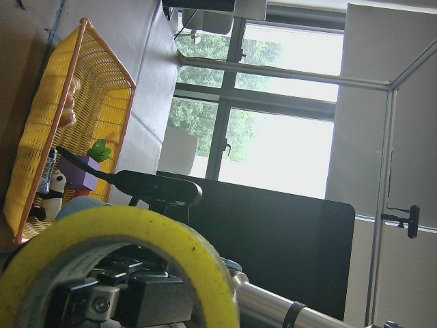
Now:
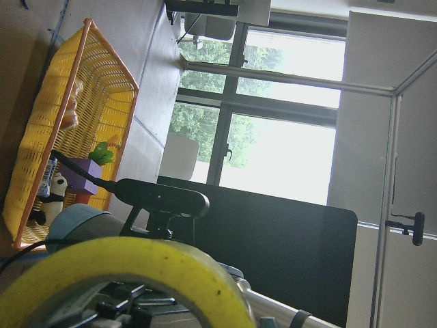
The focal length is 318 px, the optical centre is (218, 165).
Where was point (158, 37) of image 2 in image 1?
[154, 33]
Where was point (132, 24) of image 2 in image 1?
[128, 21]
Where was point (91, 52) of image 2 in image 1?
[87, 51]
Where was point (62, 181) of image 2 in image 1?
[61, 178]
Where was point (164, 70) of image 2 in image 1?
[162, 66]
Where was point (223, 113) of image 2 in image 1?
[222, 107]
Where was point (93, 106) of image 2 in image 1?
[91, 103]
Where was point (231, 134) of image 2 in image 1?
[231, 128]
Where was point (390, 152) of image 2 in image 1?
[386, 146]
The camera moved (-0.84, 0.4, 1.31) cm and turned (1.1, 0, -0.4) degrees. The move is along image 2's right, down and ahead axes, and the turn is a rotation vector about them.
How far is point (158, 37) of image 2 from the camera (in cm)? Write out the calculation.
Match in image 1: (154, 33)
Lens distortion: small
Without the rotation = (154, 33) rotated by (-1.1, 0, 0.4) degrees = (155, 40)
Disparity in x = 155 - 158 = -3 px, too small to triangulate
Depth ≈ 106.6 cm
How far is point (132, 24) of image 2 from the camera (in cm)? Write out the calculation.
Match in image 1: (128, 21)
Lens distortion: small
Without the rotation = (128, 21) rotated by (-1.1, 0, 0.4) degrees = (130, 28)
Disparity in y = 28 - 24 = 4 px, too small to triangulate
Depth ≈ 86.0 cm
